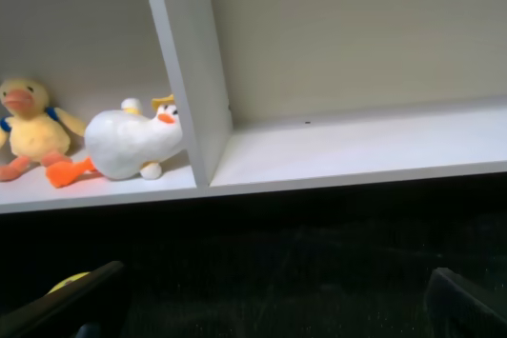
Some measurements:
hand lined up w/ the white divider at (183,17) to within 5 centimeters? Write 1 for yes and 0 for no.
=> 0
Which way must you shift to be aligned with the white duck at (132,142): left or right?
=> left
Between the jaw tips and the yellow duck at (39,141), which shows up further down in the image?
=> the jaw tips
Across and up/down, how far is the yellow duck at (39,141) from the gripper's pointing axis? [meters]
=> left 0.314 meters, down 0.078 meters
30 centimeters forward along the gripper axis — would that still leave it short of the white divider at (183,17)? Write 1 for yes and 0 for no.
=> 0
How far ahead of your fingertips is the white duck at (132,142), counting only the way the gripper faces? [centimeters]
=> about 22.0 centimeters
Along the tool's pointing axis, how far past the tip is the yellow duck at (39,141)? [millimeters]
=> about 292 millimeters
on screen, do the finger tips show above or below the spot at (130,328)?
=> above
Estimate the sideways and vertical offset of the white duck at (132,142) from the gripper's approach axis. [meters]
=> left 0.153 meters, down 0.048 meters
